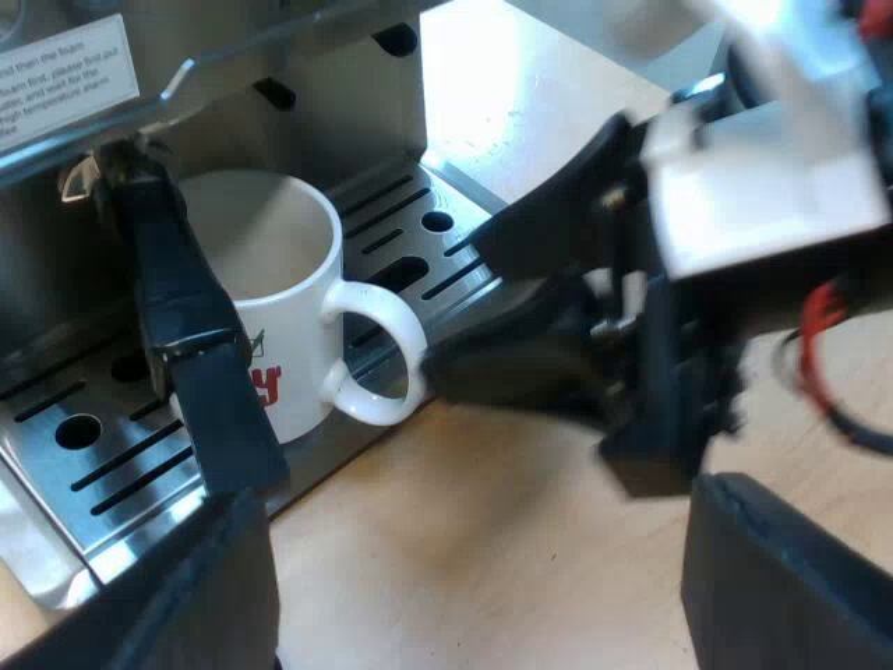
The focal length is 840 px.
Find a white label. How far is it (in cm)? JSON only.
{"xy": [63, 77], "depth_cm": 21.6}
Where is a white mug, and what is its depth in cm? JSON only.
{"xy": [268, 231], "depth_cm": 36.6}
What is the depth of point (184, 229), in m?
0.26
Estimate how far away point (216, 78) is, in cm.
25.2
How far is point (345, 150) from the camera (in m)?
0.48
